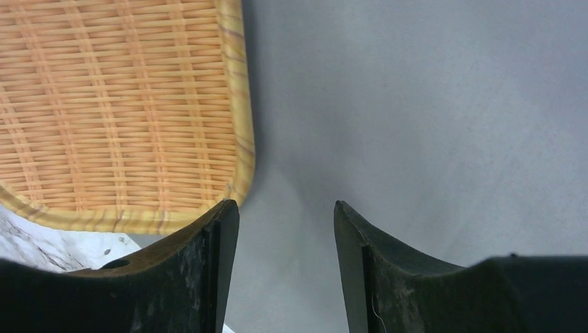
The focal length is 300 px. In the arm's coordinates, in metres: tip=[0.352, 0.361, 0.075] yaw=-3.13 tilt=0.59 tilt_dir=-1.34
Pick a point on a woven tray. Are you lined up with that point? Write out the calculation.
Woven tray: pixel (127, 152)
Spot straight below the gripper: (298, 176)
Gap right in the image ~ -0.115 m
Gap up in the image ~ 0.013 m
Image right, in the arm's axes = (cos(yaw), sin(yaw)) = (cos(-3.13), sin(-3.13)) = (-1.000, -0.012)
Image up, in the arm's axes = (-sin(yaw), cos(yaw)) = (0.012, -1.000)
Move = gap right * image right + gap up * image up = -0.115 * (-1.000, -0.012) + 0.013 * (0.012, -1.000) = (0.115, -0.012) m
Goal = tip + move = (0.352, 0.361) + (0.115, -0.012) = (0.467, 0.349) m
Length of the move = sqrt(0.115**2 + (-0.012)**2) = 0.116 m
Lined up (within 0.02 m)? 0.116 >= 0.02, so no
